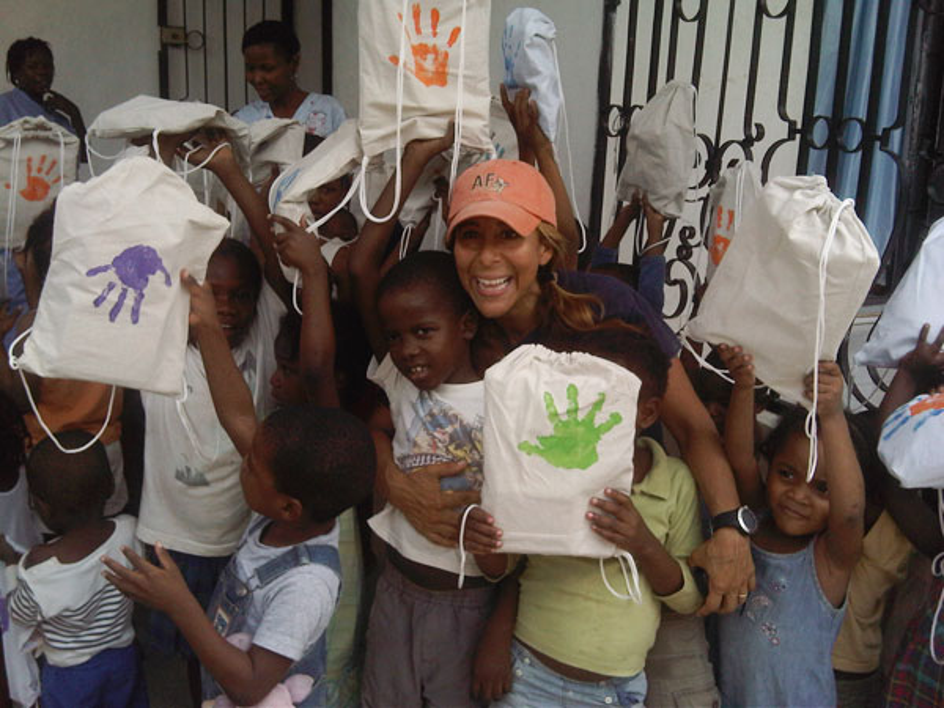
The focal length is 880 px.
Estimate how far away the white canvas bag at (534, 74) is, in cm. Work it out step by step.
Endpoints: (537, 9), (551, 142)
True size ≈ 36.6 cm
Apparent size = √((551 - 537)² + (142 - 9)²) = 134 px
Distance from the camera = focal length × true size / apparent size = 880 × 36.6 / 134 = 240.4 cm
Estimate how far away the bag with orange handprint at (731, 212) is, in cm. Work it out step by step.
Endpoints: (761, 173), (706, 276)
True size ≈ 34.7 cm
Apparent size = √((761 - 706)² + (276 - 173)²) = 117 px
Distance from the camera = focal length × true size / apparent size = 880 × 34.7 / 117 = 261.0 cm
